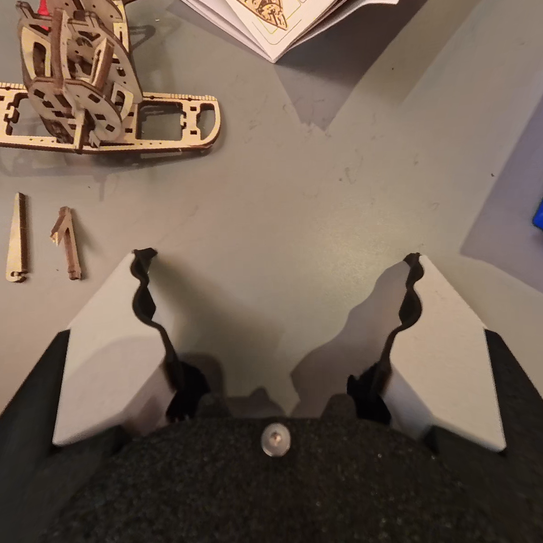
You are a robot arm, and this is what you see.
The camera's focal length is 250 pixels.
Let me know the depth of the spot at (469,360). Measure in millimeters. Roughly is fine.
67 mm
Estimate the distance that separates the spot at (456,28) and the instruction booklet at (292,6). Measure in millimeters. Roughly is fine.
115 mm
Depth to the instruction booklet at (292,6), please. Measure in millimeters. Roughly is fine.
163 mm
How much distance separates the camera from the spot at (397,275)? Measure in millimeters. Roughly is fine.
138 mm
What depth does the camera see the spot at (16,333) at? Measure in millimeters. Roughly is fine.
139 mm
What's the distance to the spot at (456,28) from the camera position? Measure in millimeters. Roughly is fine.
165 mm
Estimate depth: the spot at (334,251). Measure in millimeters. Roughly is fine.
142 mm
